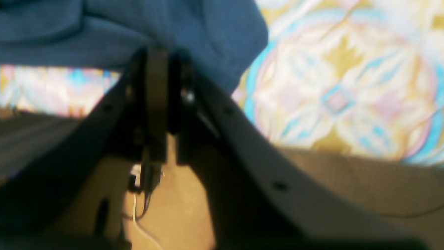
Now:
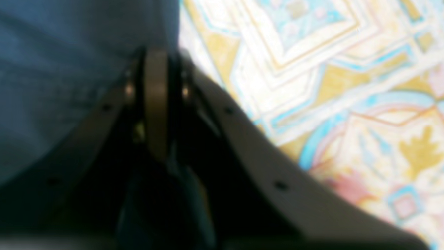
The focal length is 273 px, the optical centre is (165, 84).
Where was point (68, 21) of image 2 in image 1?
out of view
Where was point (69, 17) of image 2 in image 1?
out of view
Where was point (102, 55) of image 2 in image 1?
out of view
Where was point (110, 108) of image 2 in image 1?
on the gripper
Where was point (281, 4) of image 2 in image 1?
out of view
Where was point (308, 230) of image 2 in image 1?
on the gripper
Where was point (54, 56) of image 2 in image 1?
out of view
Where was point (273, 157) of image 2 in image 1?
on the gripper
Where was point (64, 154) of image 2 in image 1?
on the gripper
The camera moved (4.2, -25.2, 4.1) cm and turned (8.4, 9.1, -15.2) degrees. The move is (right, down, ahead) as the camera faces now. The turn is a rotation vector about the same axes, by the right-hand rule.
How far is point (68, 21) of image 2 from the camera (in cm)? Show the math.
In image 1: out of view, so can't triangulate
Depth ≈ 12.3 cm
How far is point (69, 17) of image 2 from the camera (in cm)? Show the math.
In image 1: out of view, so can't triangulate
Depth ≈ 12.3 cm
